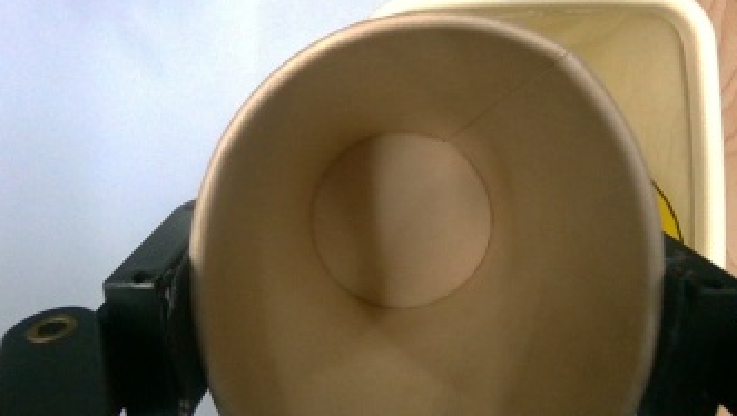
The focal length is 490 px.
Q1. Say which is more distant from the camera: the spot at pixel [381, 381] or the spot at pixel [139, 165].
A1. the spot at pixel [139, 165]

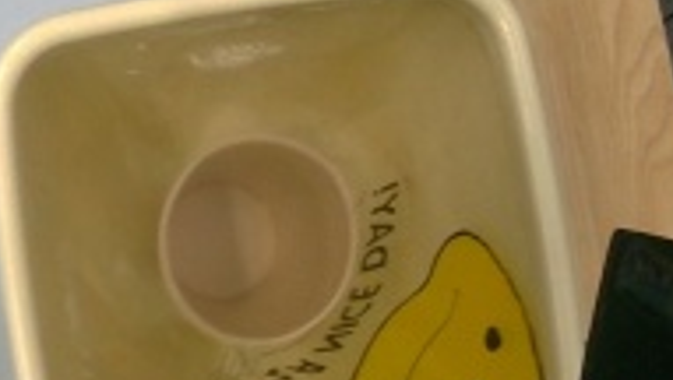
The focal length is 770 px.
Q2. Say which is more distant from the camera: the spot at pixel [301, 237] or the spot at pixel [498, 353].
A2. the spot at pixel [301, 237]

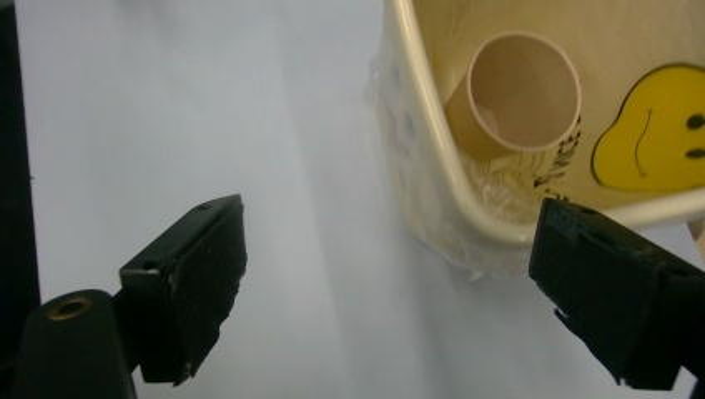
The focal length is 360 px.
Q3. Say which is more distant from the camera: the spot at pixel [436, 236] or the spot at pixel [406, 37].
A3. the spot at pixel [436, 236]

